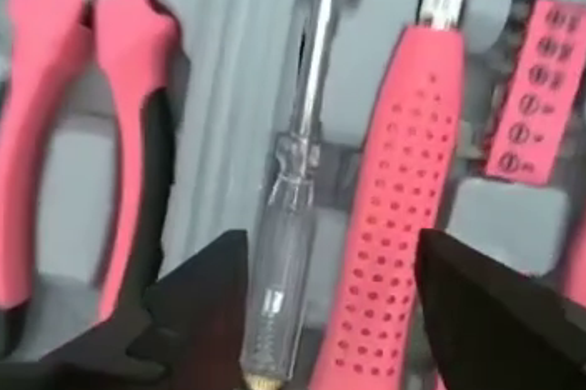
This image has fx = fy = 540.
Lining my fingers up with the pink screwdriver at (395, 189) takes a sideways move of 0.019 m to the right.
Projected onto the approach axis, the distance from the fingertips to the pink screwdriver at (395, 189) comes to 0.031 m.
